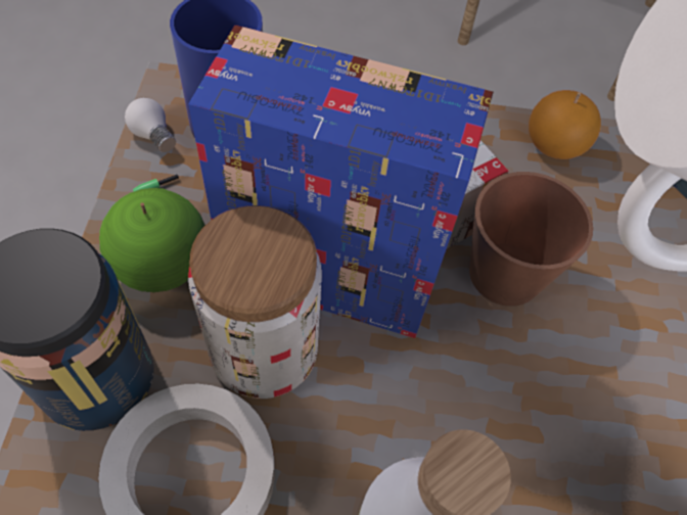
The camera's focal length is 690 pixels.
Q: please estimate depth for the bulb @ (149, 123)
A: approx. 578 mm
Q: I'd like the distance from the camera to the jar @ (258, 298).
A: approx. 377 mm
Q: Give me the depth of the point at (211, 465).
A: approx. 461 mm
